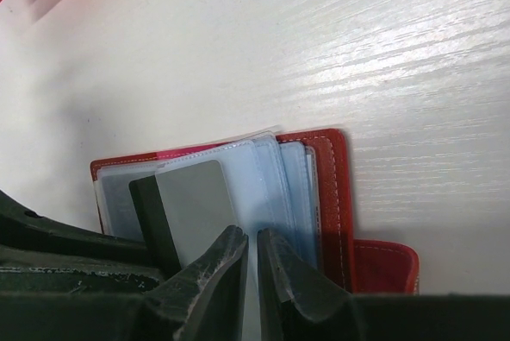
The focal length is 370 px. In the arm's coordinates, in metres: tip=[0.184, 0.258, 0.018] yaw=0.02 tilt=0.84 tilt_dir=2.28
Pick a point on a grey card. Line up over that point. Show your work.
Grey card: at (192, 186)
Where the gripper would land: (257, 234)
Error right in the image ~ -0.034 m
Error up in the image ~ 0.016 m
Image right, in the arm's axes = (cos(yaw), sin(yaw)) = (cos(0.02), sin(0.02)) = (1.000, 0.020)
Image up, in the arm's axes = (-sin(yaw), cos(yaw)) = (-0.020, 1.000)
Move = error right * image right + error up * image up = -0.034 * (1.000, 0.020) + 0.016 * (-0.020, 1.000) = (-0.034, 0.015) m
Goal = tip + move = (0.184, 0.258) + (-0.034, 0.015) = (0.150, 0.273) m
Length of the move = sqrt((-0.034)**2 + 0.015**2) = 0.037 m
Lined up before moving (within 0.02 m)? 0.037 >= 0.02, so no
